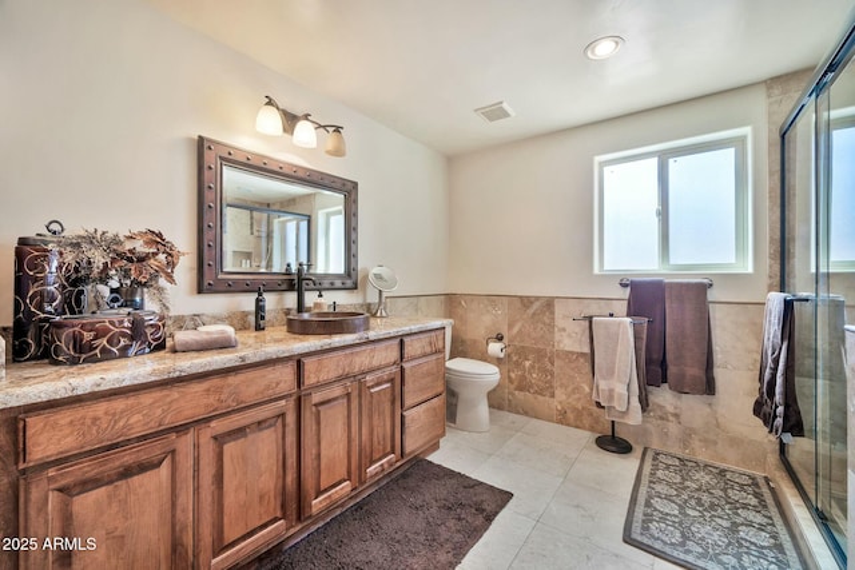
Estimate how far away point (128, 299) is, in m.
1.36
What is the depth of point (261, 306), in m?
1.81
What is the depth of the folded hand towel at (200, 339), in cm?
130.8
